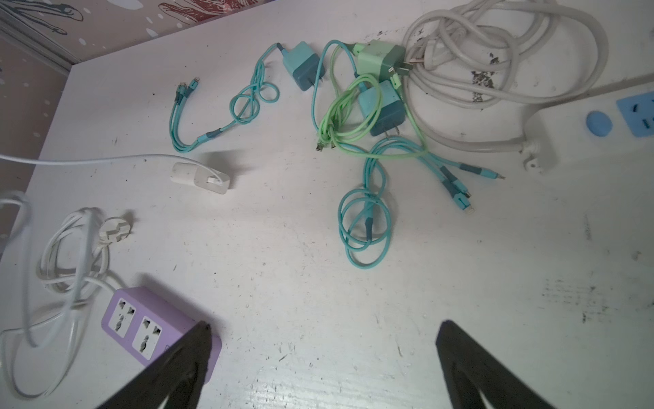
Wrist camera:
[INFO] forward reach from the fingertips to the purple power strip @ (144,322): 12 cm
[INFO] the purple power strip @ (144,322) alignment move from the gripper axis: 21 cm left, 15 cm down
